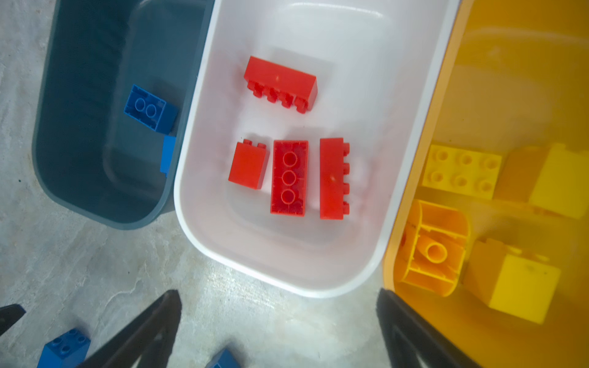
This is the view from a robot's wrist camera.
- If a curtain were drawn across the photo starting from the right edge, would the blue lego at x=148, y=109 be hidden before the centre is?
- No.
- If an ultrasonic sensor beside the lens pinged both, which echo would return last: the yellow lego at x=510, y=276 or the blue brick at x=224, y=355?
- The blue brick.
- Should I tell a person facing the camera to turn to their left from the yellow lego at x=510, y=276 to find the blue brick at x=224, y=355?
- No.
- Would denying that the yellow lego at x=510, y=276 is to the left of the blue brick at x=224, y=355 be a mistake?
- No.
- Before grasping, the arm should get the blue lego at x=148, y=109 into the image centre. Should the camera yaw right or left?
- Left.
